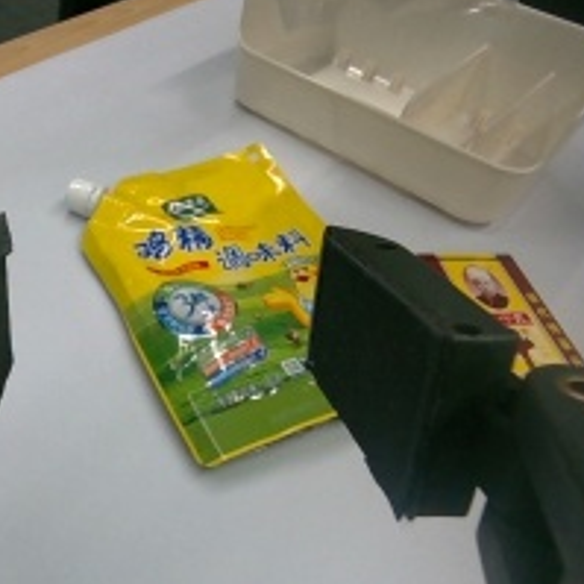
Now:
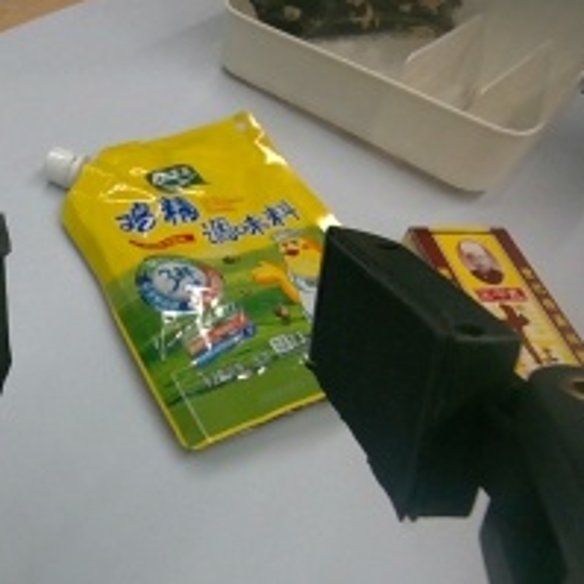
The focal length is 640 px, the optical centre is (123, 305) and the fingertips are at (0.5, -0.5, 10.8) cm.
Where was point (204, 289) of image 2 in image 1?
[218, 314]
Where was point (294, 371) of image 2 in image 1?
[305, 391]
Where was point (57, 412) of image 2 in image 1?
[77, 430]
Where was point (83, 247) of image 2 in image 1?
[103, 274]
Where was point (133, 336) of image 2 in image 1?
[151, 358]
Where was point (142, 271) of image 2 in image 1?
[159, 296]
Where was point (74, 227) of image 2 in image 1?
[94, 254]
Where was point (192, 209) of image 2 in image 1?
[206, 237]
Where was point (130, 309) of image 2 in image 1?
[148, 333]
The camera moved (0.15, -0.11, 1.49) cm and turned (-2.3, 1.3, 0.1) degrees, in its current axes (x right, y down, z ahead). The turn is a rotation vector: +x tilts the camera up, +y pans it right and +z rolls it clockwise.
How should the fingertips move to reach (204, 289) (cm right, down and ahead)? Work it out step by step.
Match in image 1: (218, 314)
Lens distortion: small
With the camera's turn undone = (218, 314) rotated by (2.3, -1.3, -0.1) degrees = (203, 288)
Parallax in x = 203 - 204 = -1 px, too small to triangulate
Depth by eye ≈ 30.4 cm
Right of the camera = (x - centre x) * depth / focal length = (204 - 123) * 30.4 / 640 = 3.8 cm
Down from the camera = (y - centre y) * depth / focal length = (289 - 305) * 30.4 / 640 = -0.8 cm
Offset = (right, down, depth) - fingertips = (3.8, -0.8, 30.4) - (0.5, -0.5, 10.8) = (3.3, -0.3, 19.6) cm
Between the fingers? no
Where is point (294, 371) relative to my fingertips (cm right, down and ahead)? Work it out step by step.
Match in image 1: (305, 391)
Lens distortion: small
With the camera's turn undone = (305, 391) rotated by (2.3, -1.3, -0.1) degrees = (289, 364)
Parallax in y = 364 - 371 = -7 px, too small to triangulate
Depth by eye ≈ 27.8 cm
Right of the camera = (x - centre x) * depth / focal length = (294 - 123) * 27.8 / 640 = 7.4 cm
Down from the camera = (y - centre y) * depth / focal length = (371 - 305) * 27.8 / 640 = 2.9 cm
Offset = (right, down, depth) - fingertips = (7.4, 2.9, 27.8) - (0.5, -0.5, 10.8) = (6.9, 3.4, 17.0) cm
Between the fingers? no
